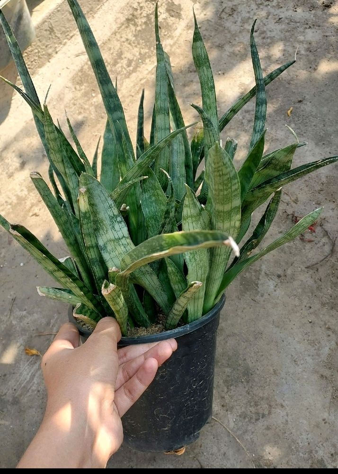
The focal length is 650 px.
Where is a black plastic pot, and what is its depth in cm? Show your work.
Position in the image: (175, 388)
Opposite edges: (149, 451), (223, 296)
Size in the image = √((223 - 149)² + (451 - 296)²) = 172 px
Physical size ≈ 21.7 cm
Distance = focal length · physical size / size in the image = 650 · 21.7 / 172 = 82.0 cm
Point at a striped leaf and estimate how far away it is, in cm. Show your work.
Position in the image: (161, 107)
Opposite edges: (156, 3), (162, 186)
Size in the image = √((162 - 156)² + (186 - 3)²) = 183 px
Physical size ≈ 22.0 cm
Distance = focal length · physical size / size in the image = 650 · 22.0 / 183 = 78.1 cm
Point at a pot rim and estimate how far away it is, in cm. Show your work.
Position in the image: (164, 333)
Opposite edges: (82, 334), (221, 309)
Size in the image = √((221 - 82)² + (334 - 309)²) = 141 px
Physical size ≈ 15.9 cm
Distance = focal length · physical size / size in the image = 650 · 15.9 / 141 = 73.3 cm
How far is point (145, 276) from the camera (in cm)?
70.2
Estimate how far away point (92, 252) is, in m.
0.700
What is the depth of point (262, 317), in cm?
104.2
